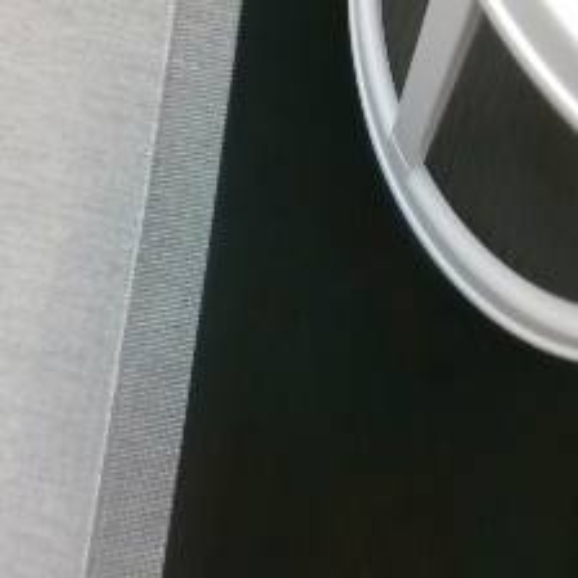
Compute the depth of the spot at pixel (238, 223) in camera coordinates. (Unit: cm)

About 38.8 centimeters.

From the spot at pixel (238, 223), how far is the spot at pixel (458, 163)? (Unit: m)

About 0.134 meters.

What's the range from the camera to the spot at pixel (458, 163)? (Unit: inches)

About 14.9 inches.

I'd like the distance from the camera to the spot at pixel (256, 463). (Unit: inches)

About 14.4 inches.

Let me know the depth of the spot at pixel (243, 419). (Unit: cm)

About 36.9 centimeters.

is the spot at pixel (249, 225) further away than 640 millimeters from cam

No.

